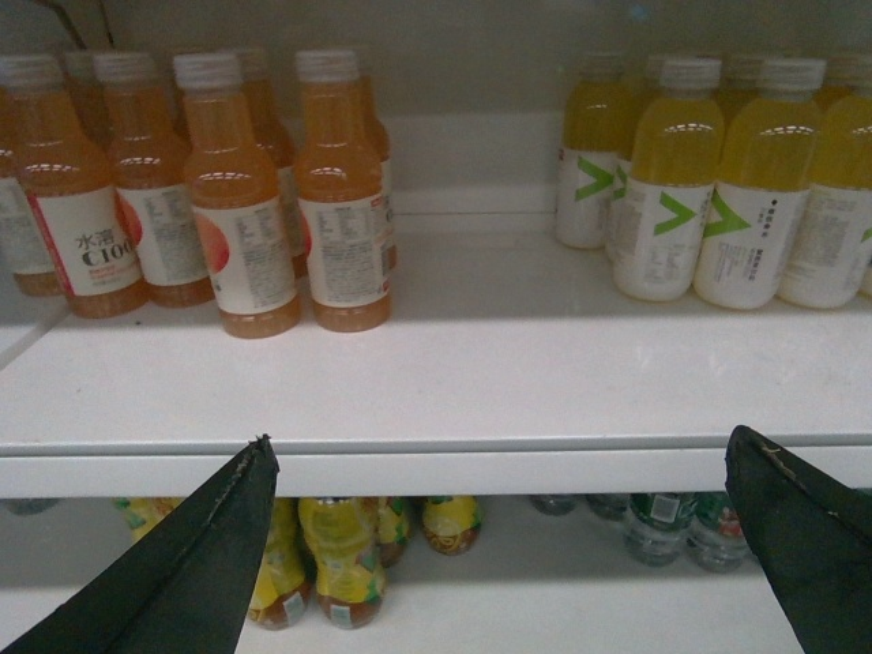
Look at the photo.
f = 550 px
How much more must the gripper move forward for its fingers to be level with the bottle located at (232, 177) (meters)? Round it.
Close to 0.30 m.
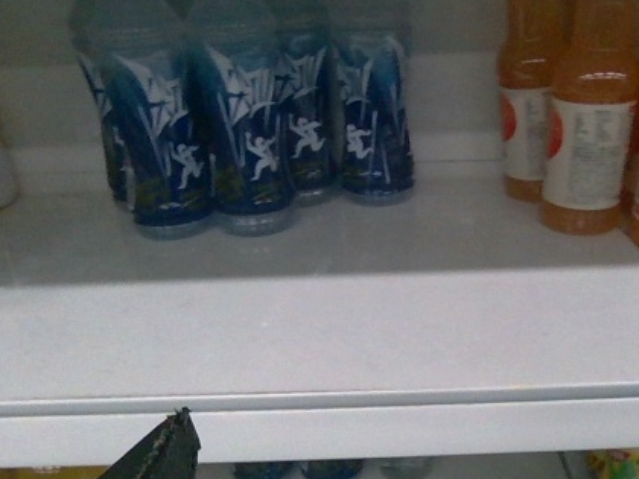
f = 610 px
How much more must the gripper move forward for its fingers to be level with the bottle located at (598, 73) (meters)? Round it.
Close to 0.38 m.
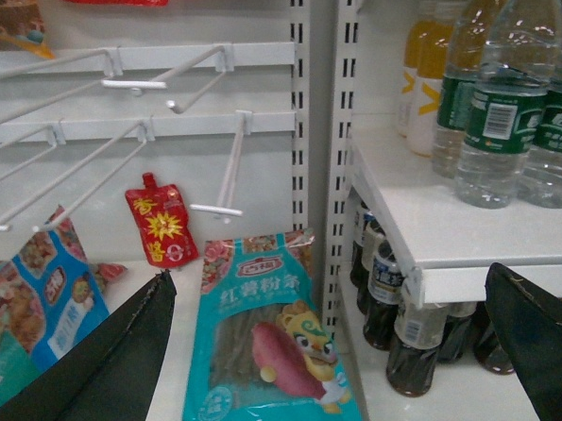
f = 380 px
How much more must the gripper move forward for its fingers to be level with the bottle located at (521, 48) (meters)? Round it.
Close to 0.26 m.
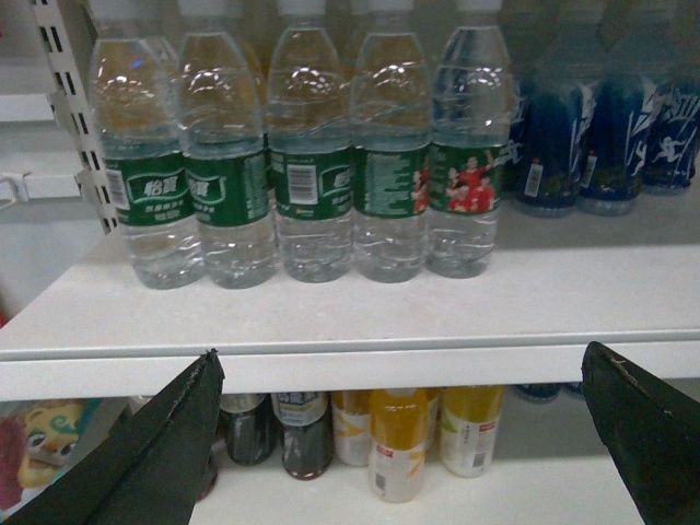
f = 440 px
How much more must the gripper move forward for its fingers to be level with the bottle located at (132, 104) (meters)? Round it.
Close to 0.26 m.
